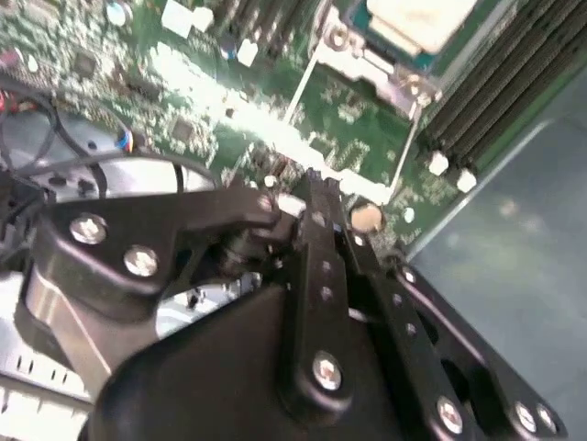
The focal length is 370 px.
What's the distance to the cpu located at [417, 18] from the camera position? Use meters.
Estimated at 0.165 meters.

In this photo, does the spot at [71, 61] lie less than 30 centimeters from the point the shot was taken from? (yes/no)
Yes.

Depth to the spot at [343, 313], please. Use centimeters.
The depth is 8.0 centimeters.

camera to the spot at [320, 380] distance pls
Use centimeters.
About 6.0 centimeters.

